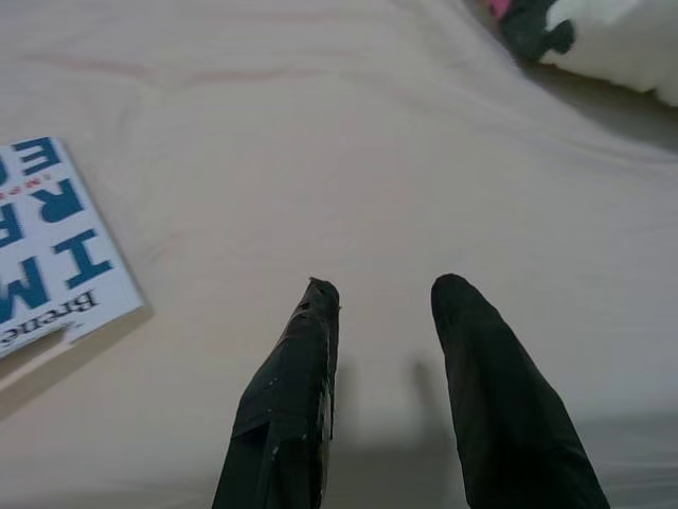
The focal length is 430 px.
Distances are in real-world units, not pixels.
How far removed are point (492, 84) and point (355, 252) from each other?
15.8 centimetres

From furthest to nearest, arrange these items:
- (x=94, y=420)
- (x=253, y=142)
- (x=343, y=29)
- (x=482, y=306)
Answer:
(x=343, y=29), (x=253, y=142), (x=94, y=420), (x=482, y=306)

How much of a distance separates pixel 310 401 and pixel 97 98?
1.354ft

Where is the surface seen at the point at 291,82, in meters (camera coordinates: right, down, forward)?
(-0.041, -0.138, 0.342)

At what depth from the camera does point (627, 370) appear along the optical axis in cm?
17.6

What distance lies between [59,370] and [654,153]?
1.090 ft

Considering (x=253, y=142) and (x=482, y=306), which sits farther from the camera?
(x=253, y=142)

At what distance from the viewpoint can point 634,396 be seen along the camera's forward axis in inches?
6.82

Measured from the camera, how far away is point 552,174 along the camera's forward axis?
238 mm

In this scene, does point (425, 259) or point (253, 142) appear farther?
point (253, 142)

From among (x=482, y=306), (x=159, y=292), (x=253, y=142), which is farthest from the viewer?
(x=253, y=142)

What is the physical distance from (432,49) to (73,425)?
33.2 centimetres

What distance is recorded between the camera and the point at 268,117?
319 millimetres

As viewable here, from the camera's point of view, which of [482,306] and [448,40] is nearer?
[482,306]

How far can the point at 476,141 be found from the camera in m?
0.26

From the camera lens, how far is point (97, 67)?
415 mm

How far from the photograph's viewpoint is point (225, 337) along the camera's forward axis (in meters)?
0.22

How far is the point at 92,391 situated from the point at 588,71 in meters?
0.31

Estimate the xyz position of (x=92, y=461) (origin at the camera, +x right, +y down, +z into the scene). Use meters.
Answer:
(-0.113, 0.092, 0.194)

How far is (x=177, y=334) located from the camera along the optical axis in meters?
0.22

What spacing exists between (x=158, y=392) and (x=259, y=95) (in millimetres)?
234

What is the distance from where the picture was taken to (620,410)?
0.17m

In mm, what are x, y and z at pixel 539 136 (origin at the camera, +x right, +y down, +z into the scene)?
(116, -71, 255)
